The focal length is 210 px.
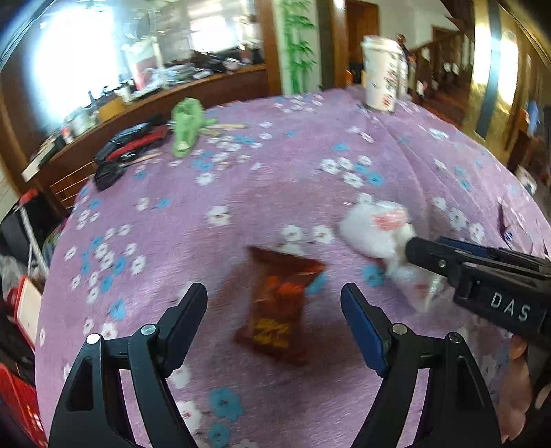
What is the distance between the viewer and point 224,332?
0.141 meters

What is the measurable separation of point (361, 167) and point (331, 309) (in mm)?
192

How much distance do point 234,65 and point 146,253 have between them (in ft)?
1.856

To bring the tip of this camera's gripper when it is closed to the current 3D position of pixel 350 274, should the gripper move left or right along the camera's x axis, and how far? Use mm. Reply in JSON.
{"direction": "right", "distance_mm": 62}

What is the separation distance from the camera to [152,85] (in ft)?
1.621

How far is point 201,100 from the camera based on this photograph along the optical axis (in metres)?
0.549

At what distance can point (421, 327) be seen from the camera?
121mm

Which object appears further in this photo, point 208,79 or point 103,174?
point 208,79

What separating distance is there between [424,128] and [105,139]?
92.2 centimetres

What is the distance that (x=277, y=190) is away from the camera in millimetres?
237

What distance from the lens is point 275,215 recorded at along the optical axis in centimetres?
21.2

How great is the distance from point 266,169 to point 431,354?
0.842ft

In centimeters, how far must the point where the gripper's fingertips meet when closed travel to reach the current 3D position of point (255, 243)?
6.7

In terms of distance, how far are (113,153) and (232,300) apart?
0.417m

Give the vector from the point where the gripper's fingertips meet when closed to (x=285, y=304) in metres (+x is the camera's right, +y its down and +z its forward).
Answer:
(0.007, 0.009, -0.012)

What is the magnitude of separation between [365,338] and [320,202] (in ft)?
0.527

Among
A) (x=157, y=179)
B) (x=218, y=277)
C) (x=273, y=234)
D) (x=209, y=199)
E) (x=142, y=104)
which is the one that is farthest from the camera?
(x=142, y=104)

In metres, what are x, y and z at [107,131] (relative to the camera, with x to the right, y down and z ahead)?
(-0.563, -0.331, 0.488)

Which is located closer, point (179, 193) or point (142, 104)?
point (179, 193)

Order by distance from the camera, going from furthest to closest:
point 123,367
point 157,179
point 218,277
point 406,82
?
point 406,82
point 157,179
point 218,277
point 123,367

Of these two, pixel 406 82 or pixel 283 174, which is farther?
pixel 406 82

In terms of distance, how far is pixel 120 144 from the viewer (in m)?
0.341

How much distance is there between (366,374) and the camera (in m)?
0.109

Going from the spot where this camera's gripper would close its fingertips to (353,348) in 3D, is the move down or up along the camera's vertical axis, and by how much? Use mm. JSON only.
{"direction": "down", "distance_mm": 49}

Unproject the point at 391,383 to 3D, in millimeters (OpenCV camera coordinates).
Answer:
(35, 46, 44)

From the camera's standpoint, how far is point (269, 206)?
22.1 centimetres

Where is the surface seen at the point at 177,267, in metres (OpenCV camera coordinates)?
(-0.091, 0.036, 0.182)
